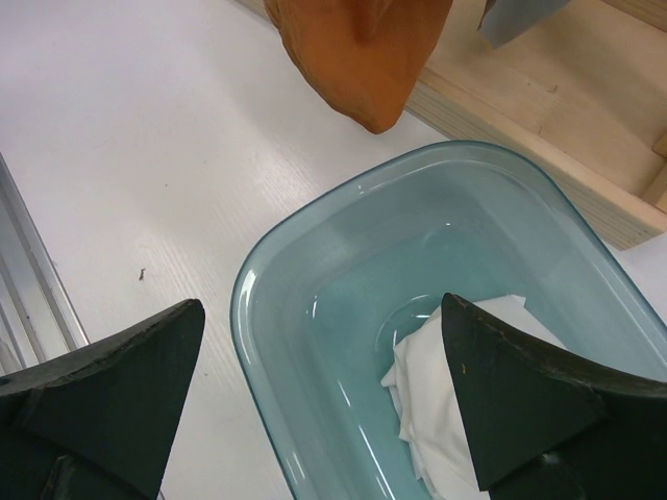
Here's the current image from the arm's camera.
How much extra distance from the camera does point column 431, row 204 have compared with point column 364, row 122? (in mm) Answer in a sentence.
It's 49 millimetres farther away.
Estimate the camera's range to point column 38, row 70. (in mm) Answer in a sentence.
It's 471 millimetres away.
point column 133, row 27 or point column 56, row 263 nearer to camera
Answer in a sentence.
Point column 56, row 263 sits closer.
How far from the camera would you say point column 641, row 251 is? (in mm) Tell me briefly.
355 millimetres or so.
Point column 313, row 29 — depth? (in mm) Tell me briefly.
221 millimetres from the camera.
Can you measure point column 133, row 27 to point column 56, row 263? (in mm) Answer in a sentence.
They're about 286 millimetres apart.
